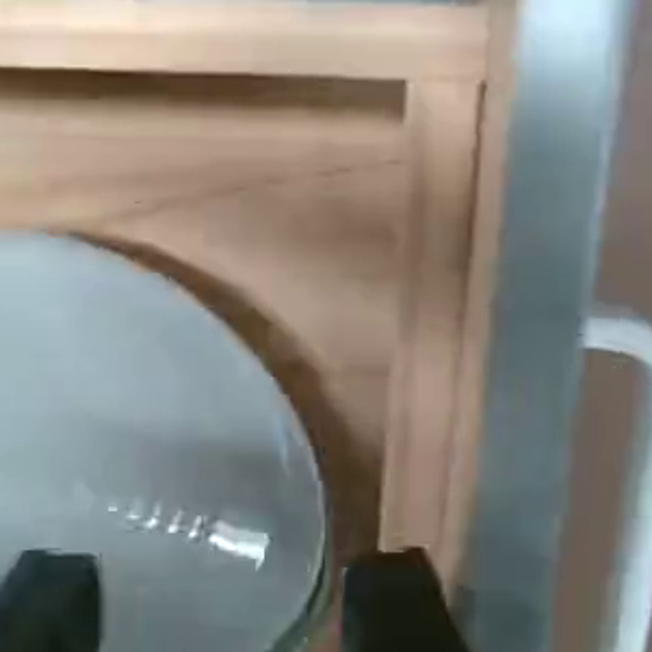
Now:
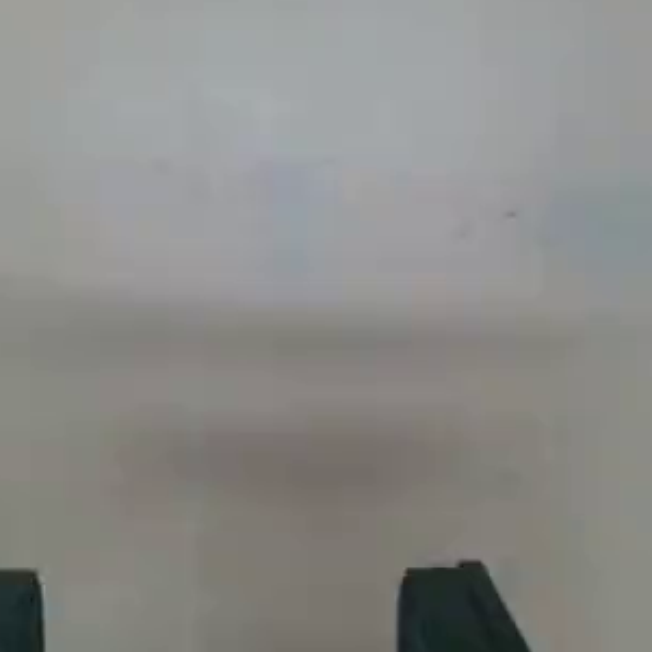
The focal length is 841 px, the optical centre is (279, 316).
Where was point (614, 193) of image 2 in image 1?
out of view
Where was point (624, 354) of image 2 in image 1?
out of view
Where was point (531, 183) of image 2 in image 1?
out of view
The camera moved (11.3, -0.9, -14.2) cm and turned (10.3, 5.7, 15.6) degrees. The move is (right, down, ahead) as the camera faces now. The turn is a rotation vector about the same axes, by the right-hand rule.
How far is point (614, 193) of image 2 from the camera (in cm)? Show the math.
Match in image 1: out of view, so can't triangulate
Depth by eye ≈ 56.5 cm
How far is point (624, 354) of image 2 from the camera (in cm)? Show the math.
Match in image 1: out of view, so can't triangulate
Depth by eye ≈ 57.8 cm
